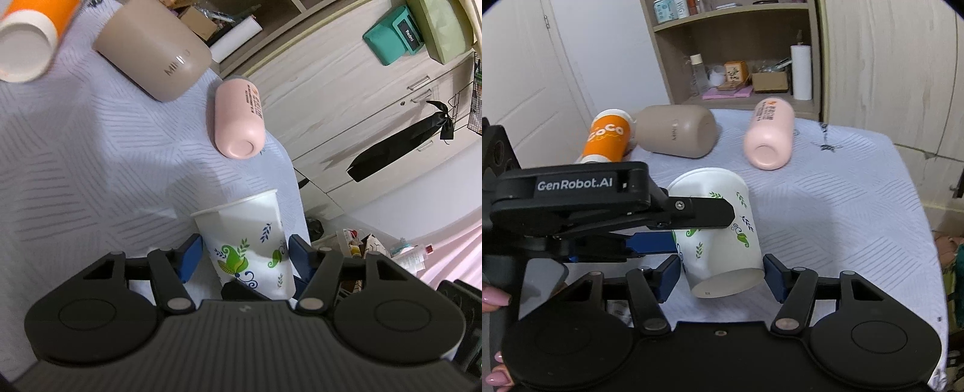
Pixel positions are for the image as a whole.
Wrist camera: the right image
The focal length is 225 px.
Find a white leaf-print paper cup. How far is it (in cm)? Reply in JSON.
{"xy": [723, 238], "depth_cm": 12.8}
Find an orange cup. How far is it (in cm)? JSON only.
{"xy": [607, 139], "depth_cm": 30.4}
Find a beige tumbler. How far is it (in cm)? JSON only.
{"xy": [678, 132], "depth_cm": 27.4}
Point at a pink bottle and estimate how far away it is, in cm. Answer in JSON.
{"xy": [768, 136], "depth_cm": 23.7}
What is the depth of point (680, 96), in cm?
73.2
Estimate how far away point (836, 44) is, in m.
0.366
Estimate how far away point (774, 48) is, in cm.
68.2
